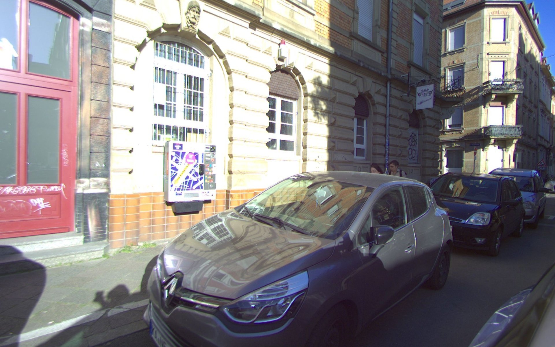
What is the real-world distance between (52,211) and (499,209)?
25.5 feet

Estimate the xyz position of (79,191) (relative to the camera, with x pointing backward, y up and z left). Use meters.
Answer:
(-4.49, -0.33, 3.04)

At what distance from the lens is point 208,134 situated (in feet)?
19.8

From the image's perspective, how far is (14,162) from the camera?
13.8 ft

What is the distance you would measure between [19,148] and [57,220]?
1.16 m

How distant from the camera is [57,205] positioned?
14.7 ft

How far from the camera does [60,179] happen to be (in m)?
4.50

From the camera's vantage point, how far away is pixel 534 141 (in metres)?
28.3

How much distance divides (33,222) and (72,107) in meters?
1.79

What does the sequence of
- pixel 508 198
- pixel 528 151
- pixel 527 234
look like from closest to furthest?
pixel 508 198, pixel 527 234, pixel 528 151

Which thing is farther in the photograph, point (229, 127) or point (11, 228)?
point (229, 127)

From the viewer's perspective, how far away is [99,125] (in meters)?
4.59

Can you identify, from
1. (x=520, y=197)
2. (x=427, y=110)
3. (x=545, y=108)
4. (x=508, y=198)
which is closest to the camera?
(x=508, y=198)

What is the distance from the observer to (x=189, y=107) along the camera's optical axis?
18.6 ft

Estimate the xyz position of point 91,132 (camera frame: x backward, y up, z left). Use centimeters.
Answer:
(-453, 56, 287)

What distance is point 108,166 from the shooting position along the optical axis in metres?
4.66

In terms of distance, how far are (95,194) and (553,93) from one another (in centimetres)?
5163

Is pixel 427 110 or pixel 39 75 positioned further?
pixel 427 110

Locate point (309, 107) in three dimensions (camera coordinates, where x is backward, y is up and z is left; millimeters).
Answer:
(-7690, 1625, -946)

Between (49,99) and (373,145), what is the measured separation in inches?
349

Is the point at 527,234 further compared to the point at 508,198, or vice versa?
the point at 527,234

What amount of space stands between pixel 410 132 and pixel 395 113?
205 cm

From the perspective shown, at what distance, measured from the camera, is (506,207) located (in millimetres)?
5589
